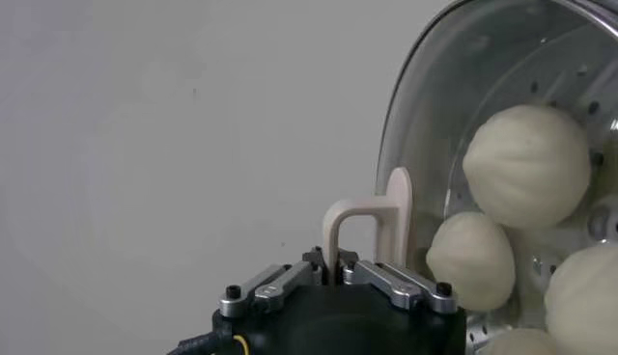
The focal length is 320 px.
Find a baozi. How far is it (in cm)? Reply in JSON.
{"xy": [526, 164], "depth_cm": 17.7}
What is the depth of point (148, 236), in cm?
49.2
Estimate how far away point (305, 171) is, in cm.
49.0
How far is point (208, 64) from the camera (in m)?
0.469
